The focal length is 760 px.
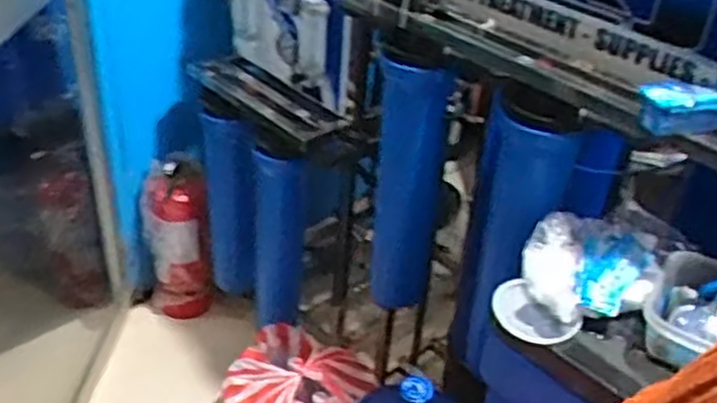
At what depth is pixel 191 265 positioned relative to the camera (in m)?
1.92

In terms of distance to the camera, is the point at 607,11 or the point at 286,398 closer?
the point at 607,11

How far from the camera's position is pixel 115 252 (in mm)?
1897

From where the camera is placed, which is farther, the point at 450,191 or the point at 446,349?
the point at 450,191

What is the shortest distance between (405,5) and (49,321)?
1.36 m

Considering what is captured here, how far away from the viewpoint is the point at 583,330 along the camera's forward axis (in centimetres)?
95.7

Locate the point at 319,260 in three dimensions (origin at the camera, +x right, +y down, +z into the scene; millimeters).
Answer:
(-107, 160, 2077)

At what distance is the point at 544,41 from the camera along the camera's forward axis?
111.7 cm

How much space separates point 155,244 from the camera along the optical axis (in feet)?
6.21

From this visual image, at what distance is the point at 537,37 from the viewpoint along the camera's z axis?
3.707 feet

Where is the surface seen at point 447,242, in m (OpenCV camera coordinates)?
(0.277, 0.128, 2.357)

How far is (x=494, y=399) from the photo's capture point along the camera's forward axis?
107.3 centimetres

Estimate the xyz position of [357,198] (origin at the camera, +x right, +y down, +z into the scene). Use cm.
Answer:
(-0.1, -0.7, 217.0)

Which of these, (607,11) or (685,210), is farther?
(685,210)

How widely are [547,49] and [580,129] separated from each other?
138 millimetres

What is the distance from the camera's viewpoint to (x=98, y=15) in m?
1.59

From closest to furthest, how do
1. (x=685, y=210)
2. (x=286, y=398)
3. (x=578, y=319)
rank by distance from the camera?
(x=578, y=319), (x=685, y=210), (x=286, y=398)

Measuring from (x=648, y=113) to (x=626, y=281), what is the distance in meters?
0.22

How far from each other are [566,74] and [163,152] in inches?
42.09

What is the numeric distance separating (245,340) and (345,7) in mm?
1068

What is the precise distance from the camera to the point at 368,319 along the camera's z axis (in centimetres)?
198.6

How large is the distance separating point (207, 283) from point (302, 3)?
2.694ft

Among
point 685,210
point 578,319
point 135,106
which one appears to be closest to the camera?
point 578,319
